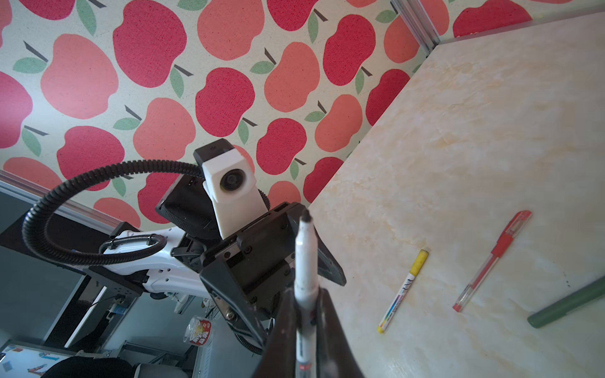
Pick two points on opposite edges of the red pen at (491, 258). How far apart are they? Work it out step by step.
Actual size ~ 15.1 cm
Edge pixels: (455, 310), (526, 210)
Apparent size = sqrt((526 - 455)**2 + (310 - 210)**2) = 123 px
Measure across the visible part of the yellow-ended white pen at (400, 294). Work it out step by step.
Actual size ~ 14.1 cm
Edge pixels: (379, 332), (425, 251)
Apparent size = sqrt((425 - 379)**2 + (332 - 251)**2) = 93 px
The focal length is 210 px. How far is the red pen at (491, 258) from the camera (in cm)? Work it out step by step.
Distance = focal length * actual size / apparent size = 210 * 15.1 / 123 = 25.8 cm
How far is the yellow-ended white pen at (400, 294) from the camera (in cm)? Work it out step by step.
Distance = focal length * actual size / apparent size = 210 * 14.1 / 93 = 31.8 cm
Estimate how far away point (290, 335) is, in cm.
7.0
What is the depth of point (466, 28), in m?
0.55
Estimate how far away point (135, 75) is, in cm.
53.2
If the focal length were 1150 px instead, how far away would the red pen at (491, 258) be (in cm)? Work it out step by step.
Distance = focal length * actual size / apparent size = 1150 * 15.1 / 123 = 141.2 cm
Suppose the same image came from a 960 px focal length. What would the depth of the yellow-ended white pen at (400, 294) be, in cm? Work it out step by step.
Distance = focal length * actual size / apparent size = 960 * 14.1 / 93 = 145.5 cm
